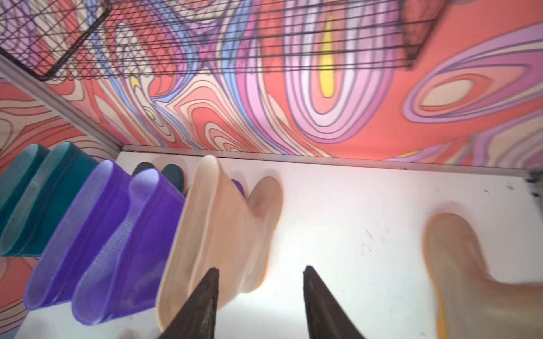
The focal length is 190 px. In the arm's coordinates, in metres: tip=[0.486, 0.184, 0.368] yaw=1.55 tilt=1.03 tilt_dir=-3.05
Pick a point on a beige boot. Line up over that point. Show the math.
Beige boot: pixel (225, 228)
Spot straight below the gripper: (293, 291)
Error right in the image ~ -0.068 m
Error up in the image ~ 0.058 m
Image right, in the arm's axes = (cos(yaw), sin(yaw)) = (cos(1.55), sin(1.55)) = (0.021, 1.000)
Image up, in the arm's axes = (-sin(yaw), cos(yaw)) = (-1.000, 0.021)
Move = error right * image right + error up * image up = -0.068 * (0.021, 1.000) + 0.058 * (-1.000, 0.021) = (-0.059, -0.067) m
Goal = tip + move = (0.486, 0.184) + (-0.059, -0.067) = (0.427, 0.117) m
Length of the move = sqrt((-0.059)**2 + (-0.067)**2) = 0.089 m
Lined up before moving (within 0.02 m)? 0.089 >= 0.02, so no
